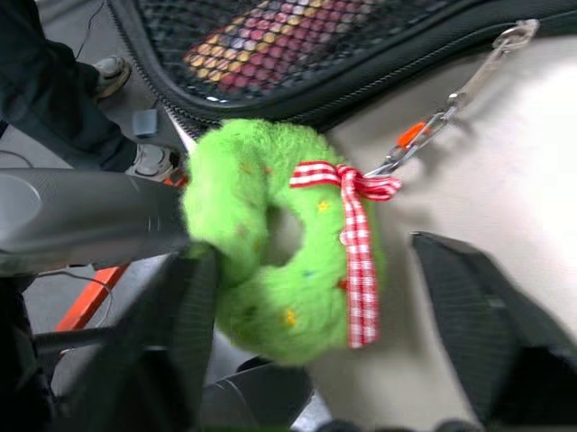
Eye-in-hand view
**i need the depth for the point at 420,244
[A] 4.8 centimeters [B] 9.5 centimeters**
B

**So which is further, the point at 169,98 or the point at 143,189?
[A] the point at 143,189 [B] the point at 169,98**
A

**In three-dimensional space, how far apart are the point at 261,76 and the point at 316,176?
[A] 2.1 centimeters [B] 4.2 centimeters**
B

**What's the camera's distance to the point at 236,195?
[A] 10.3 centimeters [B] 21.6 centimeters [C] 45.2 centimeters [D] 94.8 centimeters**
A

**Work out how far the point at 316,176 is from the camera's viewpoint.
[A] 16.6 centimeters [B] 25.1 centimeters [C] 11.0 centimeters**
C

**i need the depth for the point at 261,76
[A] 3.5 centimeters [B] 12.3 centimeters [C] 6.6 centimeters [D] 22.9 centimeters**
B

